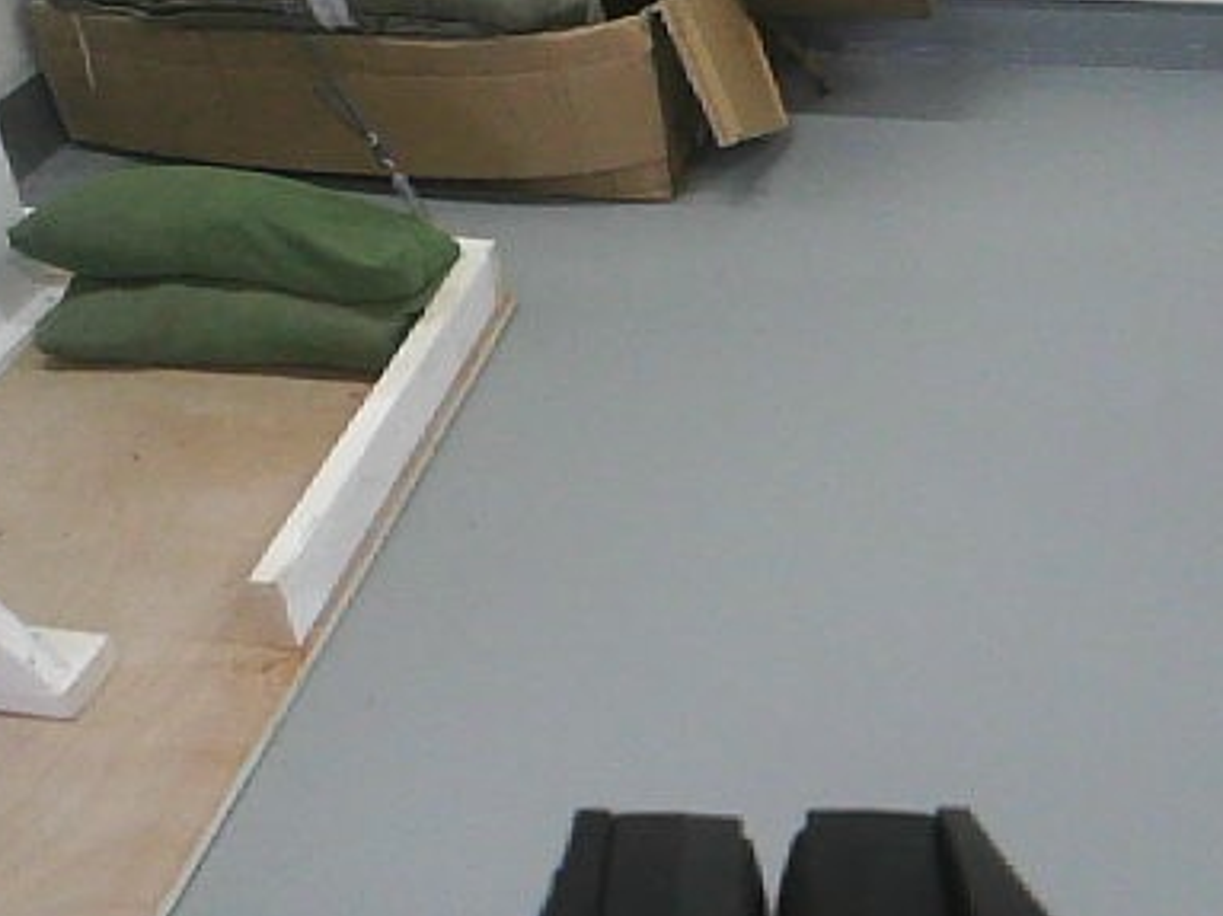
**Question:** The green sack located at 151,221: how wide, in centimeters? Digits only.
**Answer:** 12.9

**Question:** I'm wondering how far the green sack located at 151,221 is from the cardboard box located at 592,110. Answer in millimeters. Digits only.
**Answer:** 604

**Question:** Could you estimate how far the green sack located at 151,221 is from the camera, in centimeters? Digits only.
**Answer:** 178.1

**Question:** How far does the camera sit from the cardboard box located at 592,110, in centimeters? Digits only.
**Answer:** 211.7

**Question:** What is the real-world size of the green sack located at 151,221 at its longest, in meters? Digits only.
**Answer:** 0.471

